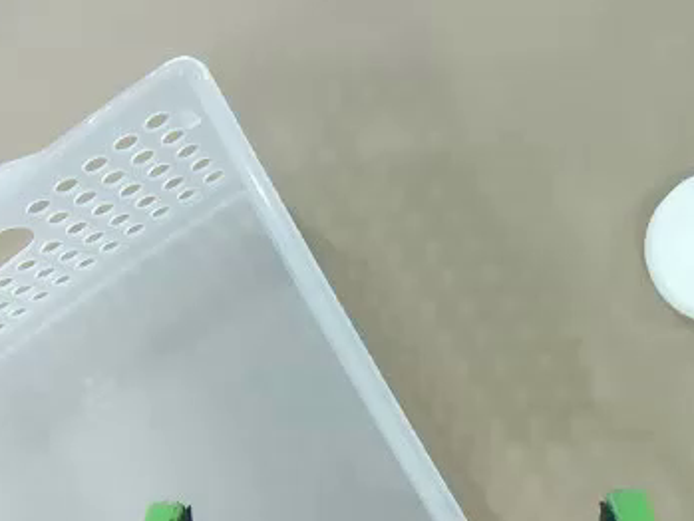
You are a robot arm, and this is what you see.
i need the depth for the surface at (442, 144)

26.3cm

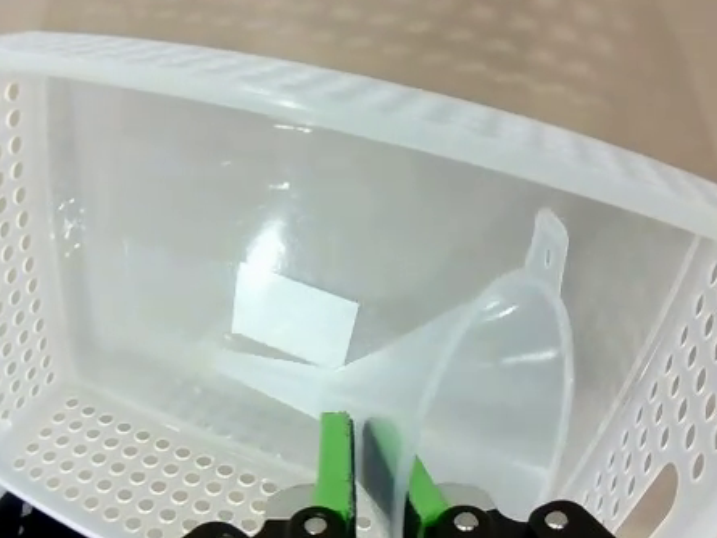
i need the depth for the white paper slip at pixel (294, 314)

23.1cm

